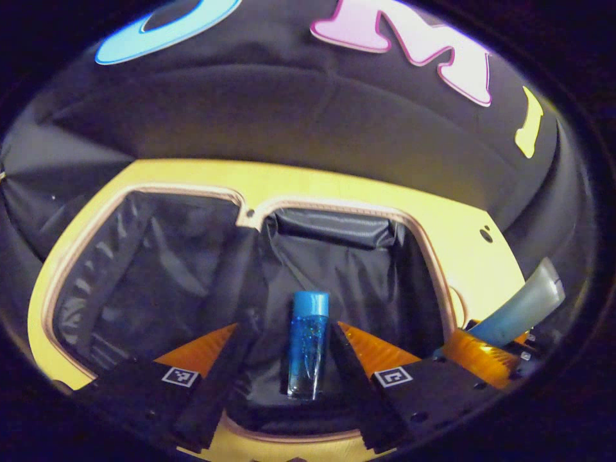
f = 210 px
In this picture, how far from the camera is pixel column 381, row 222?
Answer: Pixel column 381, row 222 sits about 11.1 inches away.
How far are pixel column 259, row 111 and pixel column 193, row 163 from each other?
Answer: That's roughly 8.4 inches.
How much depth separates pixel column 259, row 111 from pixel column 193, row 163?
Answer: Close to 4.1 inches.
What's the camera depth reading for pixel column 192, row 169?
Answer: Around 15.0 inches.
